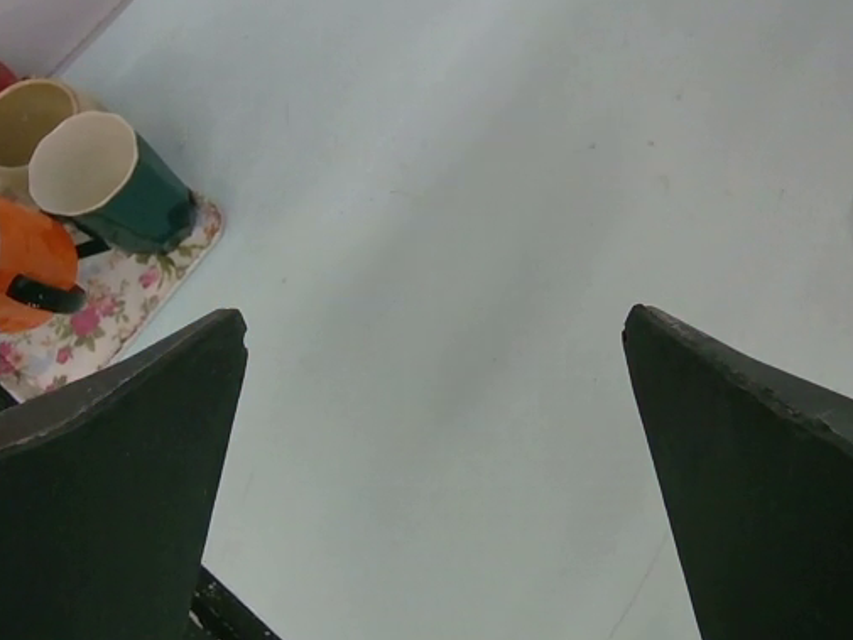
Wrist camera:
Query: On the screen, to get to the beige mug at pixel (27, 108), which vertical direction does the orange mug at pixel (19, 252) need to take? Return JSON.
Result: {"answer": "up"}
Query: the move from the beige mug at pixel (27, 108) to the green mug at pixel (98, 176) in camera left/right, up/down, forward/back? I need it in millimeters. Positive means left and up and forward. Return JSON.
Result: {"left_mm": -92, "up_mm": -63, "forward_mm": -63}
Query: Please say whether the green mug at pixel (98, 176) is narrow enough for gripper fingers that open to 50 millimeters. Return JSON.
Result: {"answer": false}
